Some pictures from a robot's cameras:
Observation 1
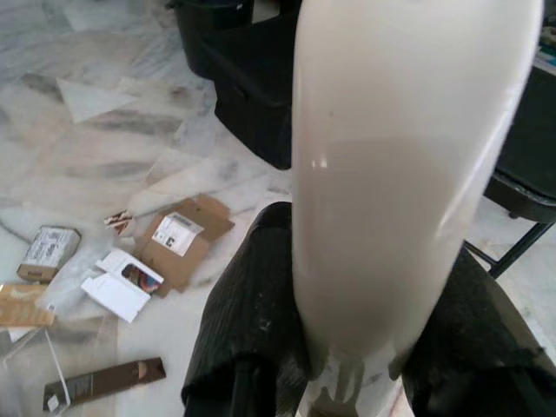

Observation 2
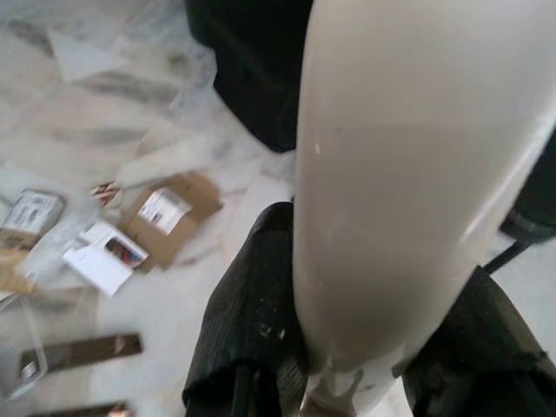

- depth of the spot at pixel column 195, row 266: 31.1 in
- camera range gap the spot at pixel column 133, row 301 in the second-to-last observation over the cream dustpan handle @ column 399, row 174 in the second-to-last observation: 26.0 in
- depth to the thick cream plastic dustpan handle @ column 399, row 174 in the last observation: 2.7 in
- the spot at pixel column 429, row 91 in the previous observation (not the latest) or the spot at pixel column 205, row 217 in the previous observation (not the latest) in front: the spot at pixel column 429, row 91 in the previous observation (not the latest)
